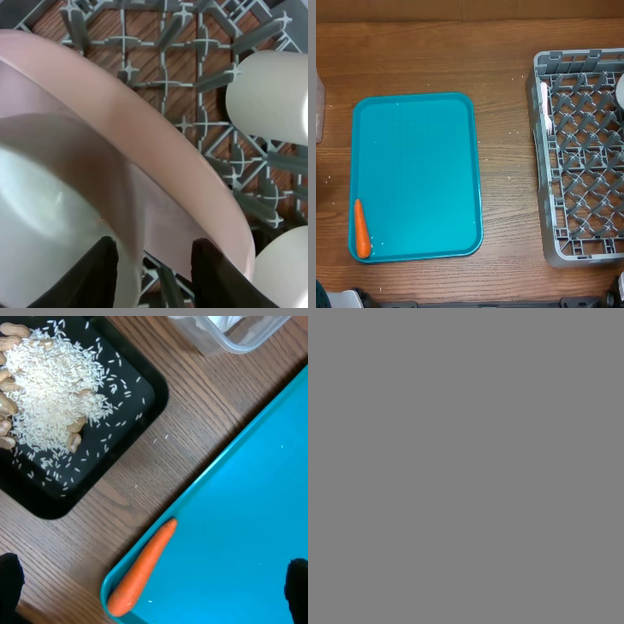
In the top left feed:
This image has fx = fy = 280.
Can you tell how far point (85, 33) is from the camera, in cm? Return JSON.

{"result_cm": 22.2}

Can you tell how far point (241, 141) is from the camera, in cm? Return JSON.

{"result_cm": 28.2}

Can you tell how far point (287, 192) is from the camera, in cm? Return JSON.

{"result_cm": 30.0}

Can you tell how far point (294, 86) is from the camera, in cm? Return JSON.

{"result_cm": 18.2}

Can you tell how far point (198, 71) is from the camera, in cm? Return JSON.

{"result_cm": 27.4}

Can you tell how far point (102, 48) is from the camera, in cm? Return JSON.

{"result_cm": 26.1}

